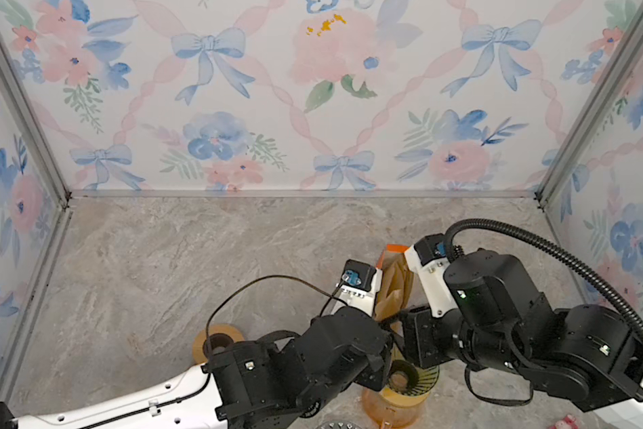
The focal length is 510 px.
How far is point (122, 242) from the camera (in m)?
1.152
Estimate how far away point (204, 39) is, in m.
0.991
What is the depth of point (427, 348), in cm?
57.7
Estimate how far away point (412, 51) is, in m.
1.007
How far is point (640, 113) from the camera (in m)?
0.972
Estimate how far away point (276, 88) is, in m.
1.073
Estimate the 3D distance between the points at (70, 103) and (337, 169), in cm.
62.6
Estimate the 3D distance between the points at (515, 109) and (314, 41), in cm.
47.6
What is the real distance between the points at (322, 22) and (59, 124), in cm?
61.7
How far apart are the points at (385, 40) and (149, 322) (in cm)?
73.0
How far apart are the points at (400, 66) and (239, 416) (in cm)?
82.9
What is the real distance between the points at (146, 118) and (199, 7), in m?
0.276
